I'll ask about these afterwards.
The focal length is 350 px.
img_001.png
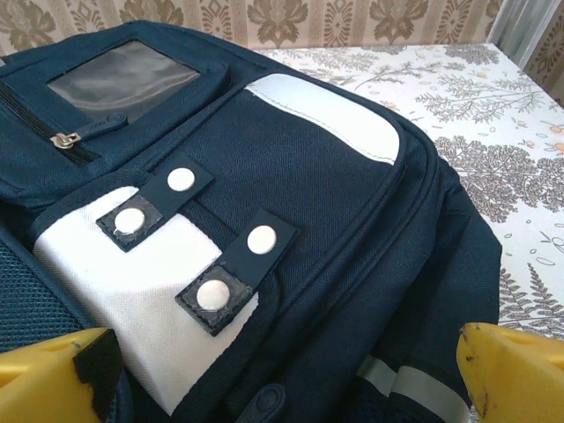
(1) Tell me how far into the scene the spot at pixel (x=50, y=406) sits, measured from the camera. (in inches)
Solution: 2.6 inches
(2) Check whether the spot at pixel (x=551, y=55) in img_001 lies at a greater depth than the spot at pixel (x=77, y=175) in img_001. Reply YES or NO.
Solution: YES
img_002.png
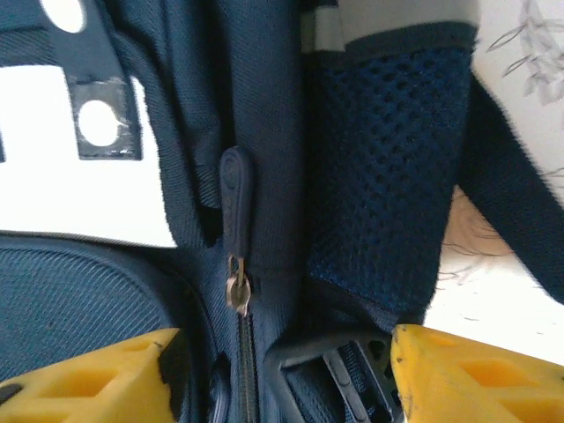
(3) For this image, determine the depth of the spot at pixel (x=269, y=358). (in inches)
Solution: 3.8 inches
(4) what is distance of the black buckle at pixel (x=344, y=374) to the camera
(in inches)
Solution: 3.8 inches
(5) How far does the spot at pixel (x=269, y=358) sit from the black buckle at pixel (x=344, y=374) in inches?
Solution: 0.9 inches
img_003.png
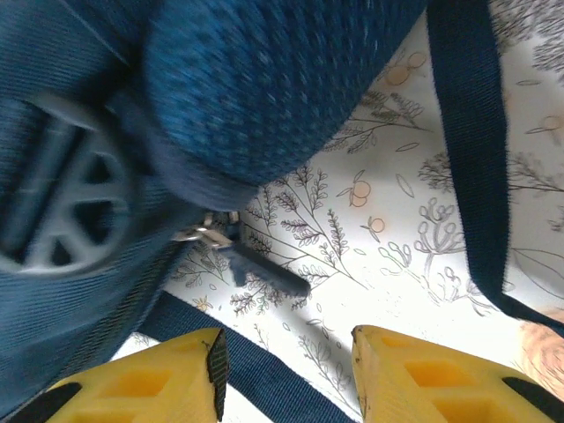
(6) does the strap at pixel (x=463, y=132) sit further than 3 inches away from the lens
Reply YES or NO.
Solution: YES
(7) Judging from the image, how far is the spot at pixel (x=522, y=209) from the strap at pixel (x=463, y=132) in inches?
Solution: 1.6 inches
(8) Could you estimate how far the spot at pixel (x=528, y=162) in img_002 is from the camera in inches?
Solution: 4.0 inches
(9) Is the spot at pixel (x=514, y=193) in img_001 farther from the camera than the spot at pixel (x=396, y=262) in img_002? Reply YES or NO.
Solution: YES
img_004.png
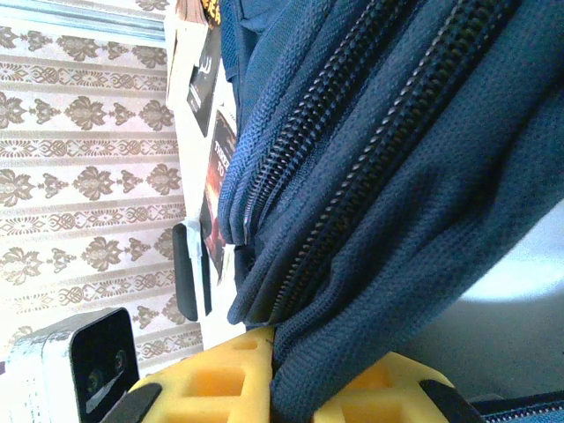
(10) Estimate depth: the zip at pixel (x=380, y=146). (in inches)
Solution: 2.2 inches
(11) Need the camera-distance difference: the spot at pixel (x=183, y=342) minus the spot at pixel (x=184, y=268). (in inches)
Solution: 6.0 inches
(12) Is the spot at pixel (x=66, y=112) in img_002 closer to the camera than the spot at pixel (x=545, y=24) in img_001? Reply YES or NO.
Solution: YES
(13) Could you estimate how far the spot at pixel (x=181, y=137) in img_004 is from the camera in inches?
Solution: 25.8 inches
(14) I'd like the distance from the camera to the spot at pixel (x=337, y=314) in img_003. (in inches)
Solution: 6.9 inches
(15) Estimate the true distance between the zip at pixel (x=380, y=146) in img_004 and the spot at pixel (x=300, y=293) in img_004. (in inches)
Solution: 1.3 inches
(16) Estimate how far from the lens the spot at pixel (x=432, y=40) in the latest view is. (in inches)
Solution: 2.0 inches
